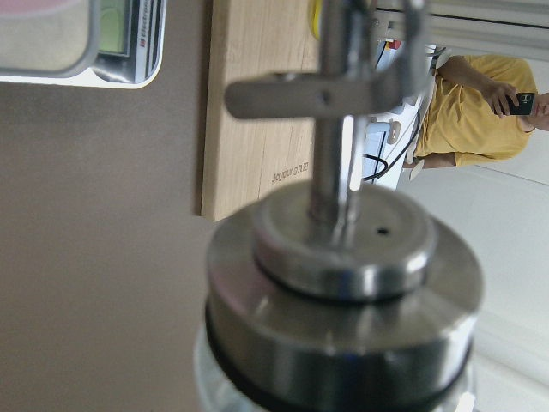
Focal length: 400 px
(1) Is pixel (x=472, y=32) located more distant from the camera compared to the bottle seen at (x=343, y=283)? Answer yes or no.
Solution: Yes.
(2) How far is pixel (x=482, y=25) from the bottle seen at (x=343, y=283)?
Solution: Approx. 417 millimeters.
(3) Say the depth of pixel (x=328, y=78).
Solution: Approx. 120 millimeters.
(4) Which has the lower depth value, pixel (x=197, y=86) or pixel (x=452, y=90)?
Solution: Pixel (x=197, y=86).
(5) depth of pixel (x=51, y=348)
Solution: Approx. 277 millimeters.
